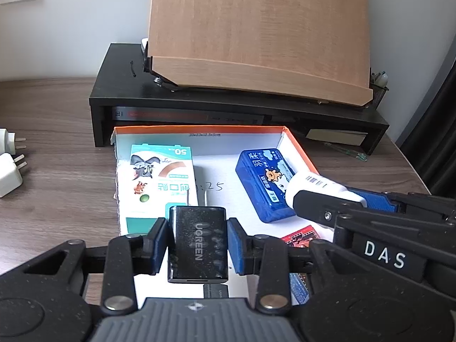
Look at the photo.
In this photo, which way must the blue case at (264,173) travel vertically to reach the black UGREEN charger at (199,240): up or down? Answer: Down
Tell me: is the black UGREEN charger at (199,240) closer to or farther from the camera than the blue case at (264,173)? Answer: Closer
